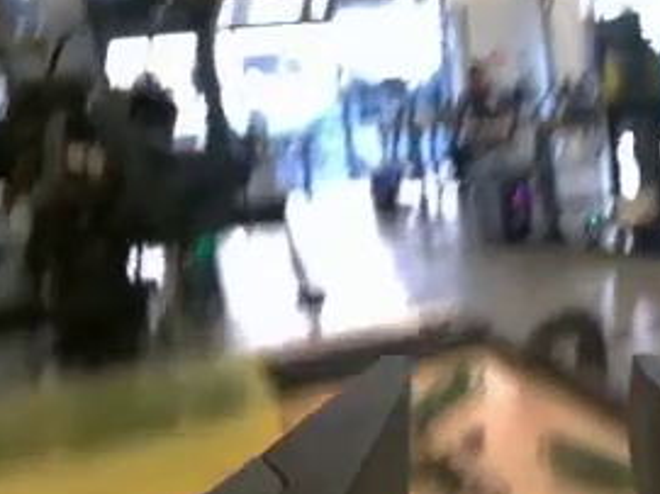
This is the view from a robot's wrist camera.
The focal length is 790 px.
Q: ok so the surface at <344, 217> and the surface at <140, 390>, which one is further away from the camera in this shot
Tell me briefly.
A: The surface at <344, 217> is farther.
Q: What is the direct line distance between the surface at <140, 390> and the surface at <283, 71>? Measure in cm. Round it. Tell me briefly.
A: They're about 481 cm apart.
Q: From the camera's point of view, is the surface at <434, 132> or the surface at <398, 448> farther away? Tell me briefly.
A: I'd go with the surface at <434, 132>.
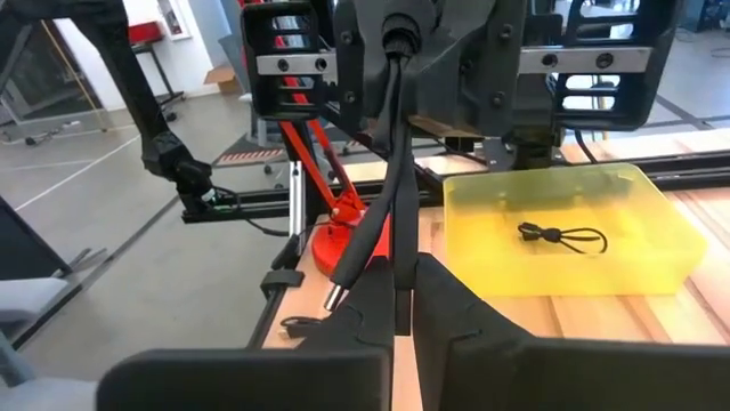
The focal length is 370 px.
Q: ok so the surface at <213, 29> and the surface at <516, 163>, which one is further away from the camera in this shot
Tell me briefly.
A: The surface at <213, 29> is farther.
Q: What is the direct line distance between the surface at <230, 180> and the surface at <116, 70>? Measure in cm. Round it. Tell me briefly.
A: They're about 229 cm apart.
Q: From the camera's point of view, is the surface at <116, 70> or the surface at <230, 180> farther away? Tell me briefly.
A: I'd go with the surface at <230, 180>.
